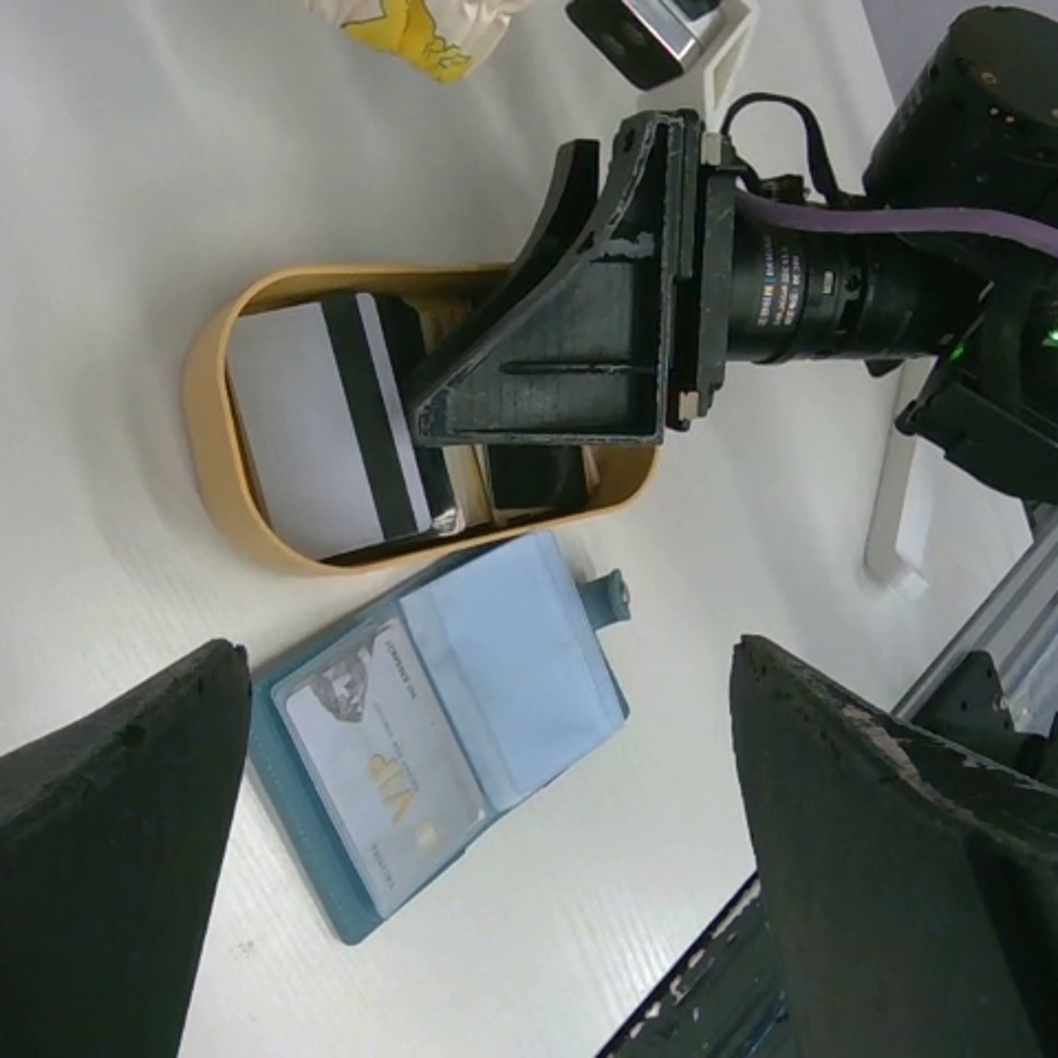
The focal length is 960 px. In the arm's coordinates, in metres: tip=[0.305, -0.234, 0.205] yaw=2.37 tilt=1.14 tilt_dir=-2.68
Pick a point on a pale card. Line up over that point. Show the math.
Pale card: pixel (362, 746)
Spot straight below the gripper: (138, 666)
Gap right in the picture: about 0.077 m
Gap up in the picture: about -0.028 m
Picture right, in the arm's axes = (cos(yaw), sin(yaw)) = (cos(2.37), sin(2.37)) = (-0.717, 0.697)
Picture up, in the arm's axes = (-sin(yaw), cos(yaw)) = (-0.697, -0.717)
Move = gap right * picture right + gap up * picture up = 0.077 * (-0.717, 0.697) + (-0.028) * (-0.697, -0.717) = (-0.036, 0.074) m
Target = tip + move = (0.305, -0.234) + (-0.036, 0.074) = (0.269, -0.160) m
Distance to move = sqrt((-0.036)^2 + 0.074^2) = 0.082 m
Lined up already (within 0.02 m)? 0.082 >= 0.02, so no
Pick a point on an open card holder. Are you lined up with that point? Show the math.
Open card holder: pixel (516, 660)
Spot straight below the gripper: (138, 666)
Gap right in the picture: about 0.146 m
Gap up in the picture: about 0.003 m
Picture right, in the arm's axes = (cos(yaw), sin(yaw)) = (cos(2.37), sin(2.37)) = (-0.717, 0.697)
Picture up, in the arm's axes = (-sin(yaw), cos(yaw)) = (-0.697, -0.717)
Move = gap right * picture right + gap up * picture up = 0.146 * (-0.717, 0.697) + 0.003 * (-0.697, -0.717) = (-0.107, 0.100) m
Target = tip + move = (0.305, -0.234) + (-0.107, 0.100) = (0.198, -0.134) m
Distance to move = sqrt((-0.107)^2 + 0.100^2) = 0.146 m
Lined up (within 0.02 m)? 0.146 >= 0.02, so no
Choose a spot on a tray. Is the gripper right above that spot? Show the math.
Tray: pixel (210, 419)
Spot straight below the gripper: (138, 666)
Gap right in the picture: about 0.014 m
Gap up in the picture: about 0.079 m
Picture right, in the arm's axes = (cos(yaw), sin(yaw)) = (cos(2.37), sin(2.37)) = (-0.717, 0.697)
Picture up, in the arm's axes = (-sin(yaw), cos(yaw)) = (-0.697, -0.717)
Move = gap right * picture right + gap up * picture up = 0.014 * (-0.717, 0.697) + 0.079 * (-0.697, -0.717) = (-0.065, -0.047) m
Target = tip + move = (0.305, -0.234) + (-0.065, -0.047) = (0.240, -0.281) m
Distance to move = sqrt((-0.065)^2 + (-0.047)^2) = 0.080 m
Lined up (within 0.02 m)? 0.080 >= 0.02, so no
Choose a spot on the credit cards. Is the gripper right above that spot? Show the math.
Credit cards: pixel (322, 419)
Spot straight below the gripper: (138, 666)
Gap right in the picture: about 0.052 m
Gap up in the picture: about 0.084 m
Picture right, in the arm's axes = (cos(yaw), sin(yaw)) = (cos(2.37), sin(2.37)) = (-0.717, 0.697)
Picture up, in the arm's axes = (-sin(yaw), cos(yaw)) = (-0.697, -0.717)
Move = gap right * picture right + gap up * picture up = 0.052 * (-0.717, 0.697) + 0.084 * (-0.697, -0.717) = (-0.096, -0.024) m
Target = tip + move = (0.305, -0.234) + (-0.096, -0.024) = (0.209, -0.258) m
Distance to move = sqrt((-0.096)^2 + (-0.024)^2) = 0.099 m
Lined up (within 0.02 m)? 0.099 >= 0.02, so no
